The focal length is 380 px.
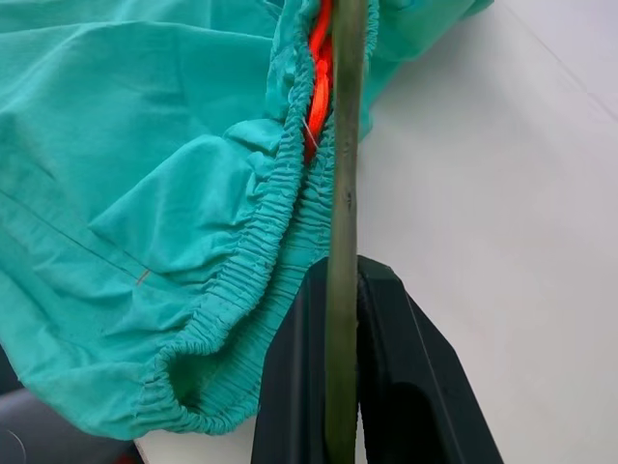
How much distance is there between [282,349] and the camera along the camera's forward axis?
0.065 meters

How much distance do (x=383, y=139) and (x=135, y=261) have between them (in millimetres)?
158

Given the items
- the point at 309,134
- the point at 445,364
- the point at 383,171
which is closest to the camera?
the point at 445,364

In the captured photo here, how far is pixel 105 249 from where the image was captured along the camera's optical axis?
0.121 meters

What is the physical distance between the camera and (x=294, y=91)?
0.341 feet

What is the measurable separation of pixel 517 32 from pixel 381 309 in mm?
309

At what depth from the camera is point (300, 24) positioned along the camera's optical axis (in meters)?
0.101

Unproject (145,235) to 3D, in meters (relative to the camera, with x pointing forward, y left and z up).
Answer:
(0.117, 0.049, -0.001)

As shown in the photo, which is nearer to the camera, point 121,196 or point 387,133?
point 121,196

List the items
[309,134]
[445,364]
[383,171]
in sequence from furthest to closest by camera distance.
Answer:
[383,171] > [309,134] > [445,364]

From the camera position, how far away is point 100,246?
0.398ft

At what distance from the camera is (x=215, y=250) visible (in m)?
0.108

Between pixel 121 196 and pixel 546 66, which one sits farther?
pixel 546 66

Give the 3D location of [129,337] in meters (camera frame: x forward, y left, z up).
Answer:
(0.107, 0.050, -0.030)

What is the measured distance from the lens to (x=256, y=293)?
0.319 ft

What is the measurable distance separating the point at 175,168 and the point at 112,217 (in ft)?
0.084

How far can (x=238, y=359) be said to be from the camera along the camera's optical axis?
100 millimetres

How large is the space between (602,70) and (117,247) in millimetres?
363

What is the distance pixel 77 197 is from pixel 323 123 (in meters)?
0.086

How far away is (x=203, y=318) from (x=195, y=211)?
34 millimetres

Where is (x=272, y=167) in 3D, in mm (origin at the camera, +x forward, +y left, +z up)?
(105, 9, 18)

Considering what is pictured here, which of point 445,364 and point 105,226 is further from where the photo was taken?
point 105,226

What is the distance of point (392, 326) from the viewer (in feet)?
0.217
